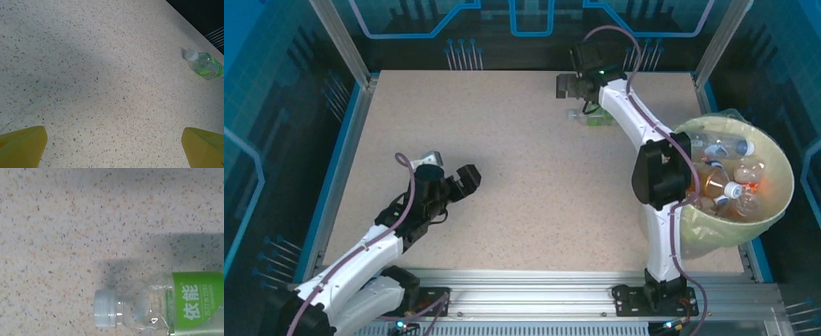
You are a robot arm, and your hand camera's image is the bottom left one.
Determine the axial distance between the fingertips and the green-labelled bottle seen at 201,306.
Roughly 81 millimetres.
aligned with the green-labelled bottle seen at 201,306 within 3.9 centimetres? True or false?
False.
